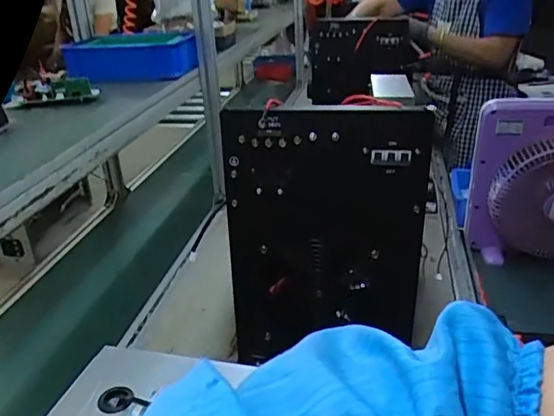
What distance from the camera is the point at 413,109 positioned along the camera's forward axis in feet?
2.229

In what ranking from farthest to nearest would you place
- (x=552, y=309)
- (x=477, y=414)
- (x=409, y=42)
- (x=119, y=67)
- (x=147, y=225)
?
(x=147, y=225) → (x=409, y=42) → (x=119, y=67) → (x=552, y=309) → (x=477, y=414)

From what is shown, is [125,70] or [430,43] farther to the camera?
[430,43]

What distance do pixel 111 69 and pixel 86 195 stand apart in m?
0.468

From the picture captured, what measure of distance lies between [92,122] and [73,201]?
0.459 m

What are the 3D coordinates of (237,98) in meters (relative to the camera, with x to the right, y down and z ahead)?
(-0.162, -0.448, 2.185)

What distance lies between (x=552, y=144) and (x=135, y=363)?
2.747 ft

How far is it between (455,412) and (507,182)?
36.27 inches

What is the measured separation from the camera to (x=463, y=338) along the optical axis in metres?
0.228

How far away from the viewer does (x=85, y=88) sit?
1.060 m

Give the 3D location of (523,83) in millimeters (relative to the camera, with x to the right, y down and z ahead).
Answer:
(908, -458, 1966)

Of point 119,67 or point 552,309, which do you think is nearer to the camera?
point 552,309

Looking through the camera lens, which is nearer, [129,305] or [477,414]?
[477,414]

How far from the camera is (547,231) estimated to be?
1.073 metres

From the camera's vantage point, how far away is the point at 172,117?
1.939 metres

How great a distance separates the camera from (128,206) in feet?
5.041

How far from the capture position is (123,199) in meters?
1.532

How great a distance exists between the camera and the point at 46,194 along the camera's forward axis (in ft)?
2.593

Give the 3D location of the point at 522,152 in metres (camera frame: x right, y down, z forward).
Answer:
(0.454, -0.103, 0.989)

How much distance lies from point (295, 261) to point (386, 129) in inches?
9.56

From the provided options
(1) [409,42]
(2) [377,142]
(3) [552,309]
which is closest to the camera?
(2) [377,142]

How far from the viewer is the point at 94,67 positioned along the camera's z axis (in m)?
1.182

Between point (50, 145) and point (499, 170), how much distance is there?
2.916 ft
